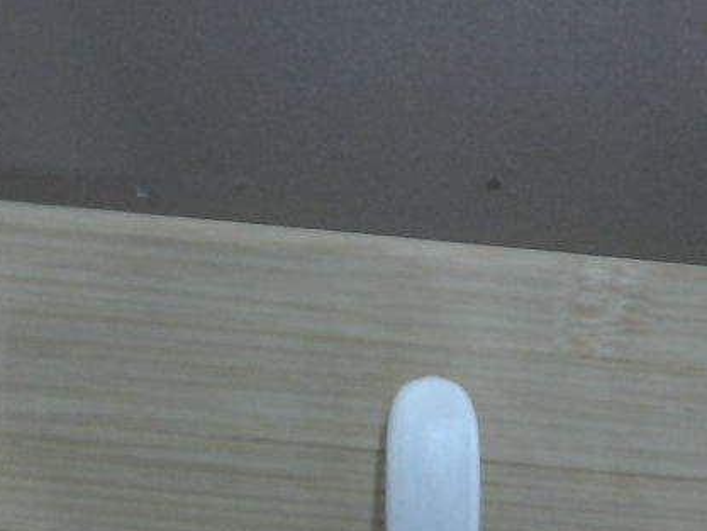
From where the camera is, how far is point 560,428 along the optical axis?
0.506 feet

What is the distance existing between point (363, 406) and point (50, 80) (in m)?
0.096

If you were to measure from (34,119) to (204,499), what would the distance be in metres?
0.088

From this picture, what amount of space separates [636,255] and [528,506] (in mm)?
58

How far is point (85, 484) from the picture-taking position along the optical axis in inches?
6.31

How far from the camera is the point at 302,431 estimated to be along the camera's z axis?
15.7 centimetres

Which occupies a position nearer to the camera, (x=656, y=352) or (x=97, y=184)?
(x=656, y=352)

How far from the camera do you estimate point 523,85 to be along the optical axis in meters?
0.167

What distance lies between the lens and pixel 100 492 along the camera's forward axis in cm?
16.0

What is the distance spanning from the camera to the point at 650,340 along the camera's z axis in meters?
0.152

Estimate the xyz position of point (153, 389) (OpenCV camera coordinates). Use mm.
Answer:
(-39, 24, 158)

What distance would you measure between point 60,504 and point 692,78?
0.158 meters

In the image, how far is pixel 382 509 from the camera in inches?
6.18

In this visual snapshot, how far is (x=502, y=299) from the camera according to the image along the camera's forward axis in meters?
0.154

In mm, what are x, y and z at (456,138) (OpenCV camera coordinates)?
(22, -28, 168)

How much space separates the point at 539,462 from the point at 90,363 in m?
0.090

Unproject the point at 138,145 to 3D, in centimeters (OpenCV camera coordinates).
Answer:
(-4.6, -2.6, 17.2)

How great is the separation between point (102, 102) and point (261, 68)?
35 mm

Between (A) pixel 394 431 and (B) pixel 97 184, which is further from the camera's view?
(B) pixel 97 184

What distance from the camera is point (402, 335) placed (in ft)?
0.508
